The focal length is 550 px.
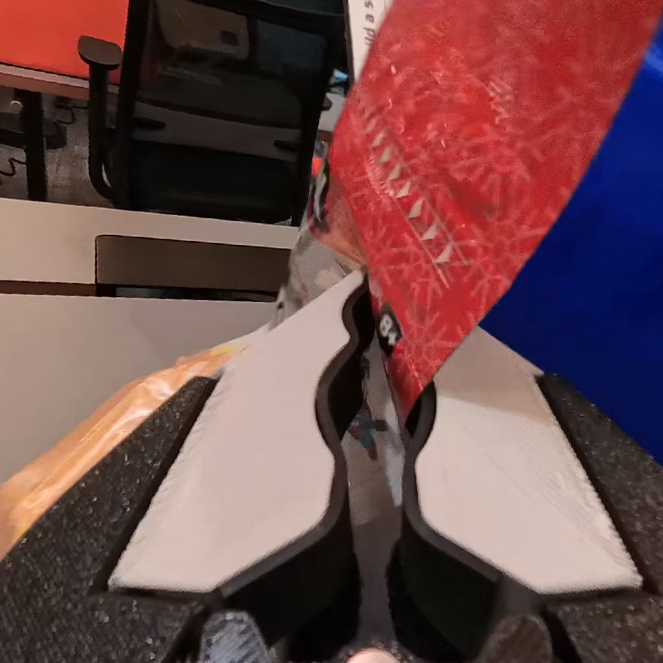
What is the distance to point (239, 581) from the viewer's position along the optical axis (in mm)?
65

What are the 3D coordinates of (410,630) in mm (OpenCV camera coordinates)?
(38, 136, 251)

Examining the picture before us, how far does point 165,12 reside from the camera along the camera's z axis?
1.14 meters

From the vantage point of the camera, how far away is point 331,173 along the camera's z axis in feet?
0.46

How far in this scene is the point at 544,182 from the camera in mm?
79

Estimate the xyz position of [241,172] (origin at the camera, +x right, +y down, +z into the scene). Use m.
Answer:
(-0.221, -0.415, 1.462)

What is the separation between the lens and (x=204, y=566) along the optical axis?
6.7 cm

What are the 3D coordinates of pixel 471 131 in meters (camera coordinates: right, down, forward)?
(0.025, -0.035, 0.093)

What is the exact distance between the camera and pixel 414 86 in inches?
4.25

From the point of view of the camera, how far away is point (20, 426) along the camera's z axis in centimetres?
31.5

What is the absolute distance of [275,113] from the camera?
1.39m

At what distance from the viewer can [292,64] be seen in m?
1.29
